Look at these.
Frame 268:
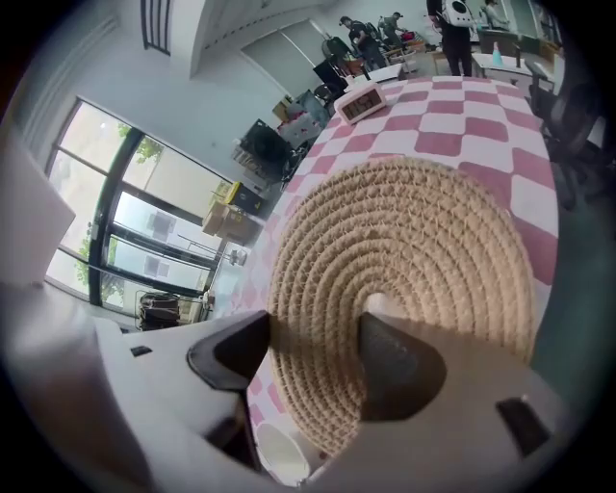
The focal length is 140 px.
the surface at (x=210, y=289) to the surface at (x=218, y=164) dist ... 2.5 m
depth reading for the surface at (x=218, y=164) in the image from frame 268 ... 2.1 m
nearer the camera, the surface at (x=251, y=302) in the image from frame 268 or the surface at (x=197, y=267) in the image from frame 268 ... the surface at (x=251, y=302) in the image from frame 268
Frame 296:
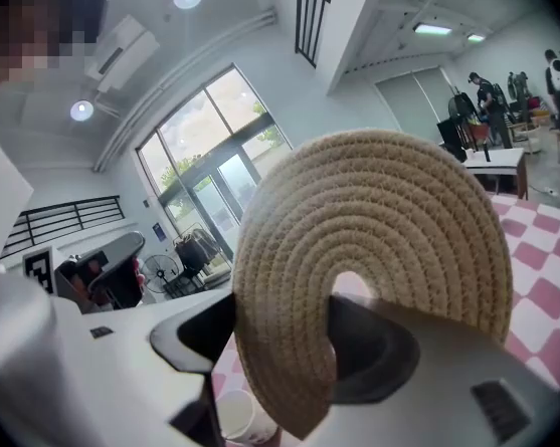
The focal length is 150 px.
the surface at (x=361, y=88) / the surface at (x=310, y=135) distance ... 1.6 m
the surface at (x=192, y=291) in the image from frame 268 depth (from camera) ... 2.5 m
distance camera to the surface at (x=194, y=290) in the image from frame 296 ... 3.4 m
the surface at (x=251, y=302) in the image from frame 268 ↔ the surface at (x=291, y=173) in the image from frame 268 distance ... 1.8 m
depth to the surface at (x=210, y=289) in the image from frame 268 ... 2.6 m
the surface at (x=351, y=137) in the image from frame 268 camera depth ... 0.3 m
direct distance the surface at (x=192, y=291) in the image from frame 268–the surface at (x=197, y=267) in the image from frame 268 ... 0.6 m
